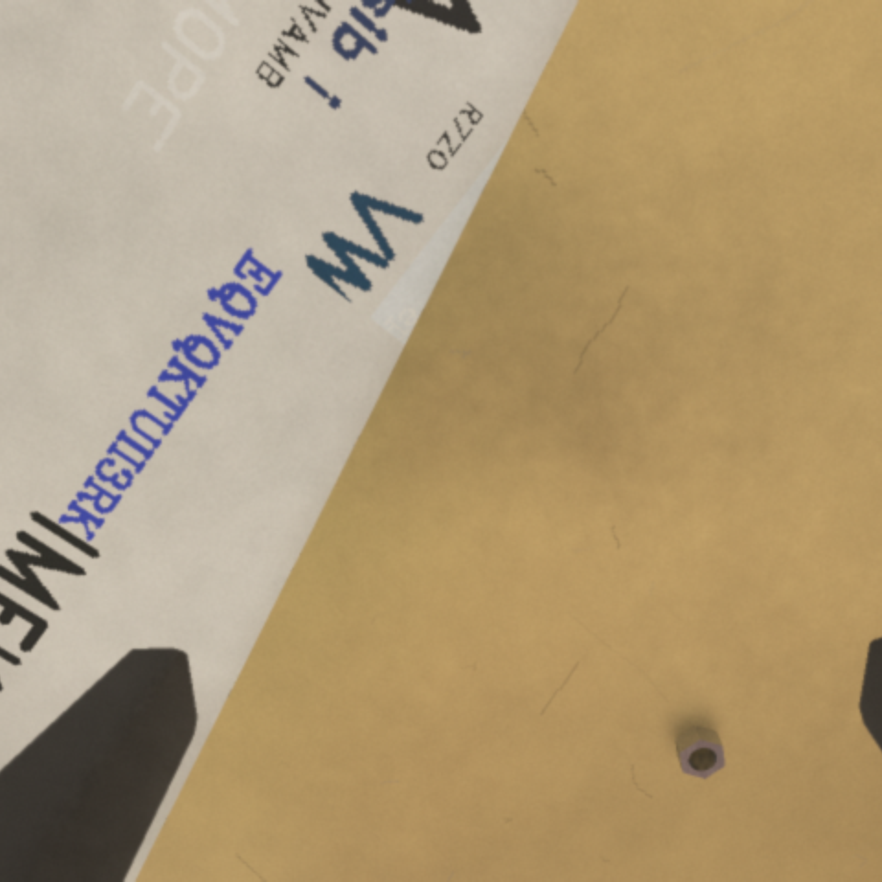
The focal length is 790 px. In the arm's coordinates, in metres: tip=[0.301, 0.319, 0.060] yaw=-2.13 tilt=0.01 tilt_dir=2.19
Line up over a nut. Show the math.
Nut: at (701, 761)
Spot straight below the gripper: (512, 501)
Error right in the image: about 0.043 m
Error up in the image: about -0.064 m
Image right, in the arm's axes = (cos(yaw), sin(yaw)) = (cos(-2.13), sin(-2.13)) = (-0.531, -0.848)
Image up, in the arm's axes = (-sin(yaw), cos(yaw)) = (0.848, -0.531)
Move = error right * image right + error up * image up = 0.043 * (-0.531, -0.848) + (-0.064) * (0.848, -0.531) = (-0.077, -0.002) m
Target = tip + move = (0.301, 0.319) + (-0.077, -0.002) = (0.224, 0.317) m
Distance to move = sqrt((-0.077)^2 + (-0.002)^2) = 0.077 m
Lined up before the move (within 0.02 m)? 0.077 >= 0.02, so no
